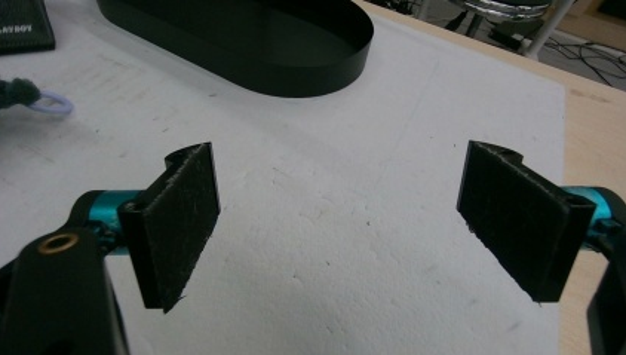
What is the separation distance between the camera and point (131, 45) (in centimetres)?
28.8

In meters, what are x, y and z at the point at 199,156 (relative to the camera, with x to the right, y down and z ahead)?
(-0.032, -0.006, 0.092)

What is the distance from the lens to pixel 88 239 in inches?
2.43

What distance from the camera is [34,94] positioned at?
0.185m

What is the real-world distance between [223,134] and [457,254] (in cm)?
17.4

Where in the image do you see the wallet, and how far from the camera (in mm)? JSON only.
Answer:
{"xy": [24, 25], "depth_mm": 265}

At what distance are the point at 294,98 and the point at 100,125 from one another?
143mm

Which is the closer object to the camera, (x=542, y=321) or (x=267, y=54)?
(x=542, y=321)

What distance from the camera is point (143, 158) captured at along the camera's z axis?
210mm

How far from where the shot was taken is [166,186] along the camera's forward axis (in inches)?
2.99

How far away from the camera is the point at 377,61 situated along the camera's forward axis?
318mm

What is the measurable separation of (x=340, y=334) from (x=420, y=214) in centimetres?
9.2

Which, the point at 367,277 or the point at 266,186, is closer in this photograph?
the point at 367,277

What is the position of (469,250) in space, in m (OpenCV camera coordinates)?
(0.095, 0.044, 0.195)

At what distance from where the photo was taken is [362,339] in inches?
6.16

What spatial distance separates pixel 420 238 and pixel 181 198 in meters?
0.155

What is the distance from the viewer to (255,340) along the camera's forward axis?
0.150 m

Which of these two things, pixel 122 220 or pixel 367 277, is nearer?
pixel 122 220
